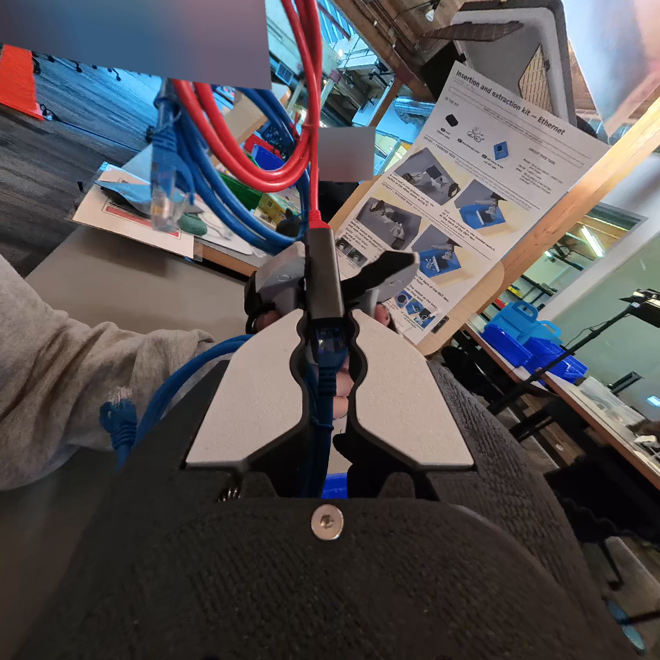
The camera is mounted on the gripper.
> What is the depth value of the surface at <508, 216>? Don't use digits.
Fifty centimetres.
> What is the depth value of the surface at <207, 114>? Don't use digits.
Eleven centimetres.
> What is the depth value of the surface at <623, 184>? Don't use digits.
Three hundred seven centimetres.
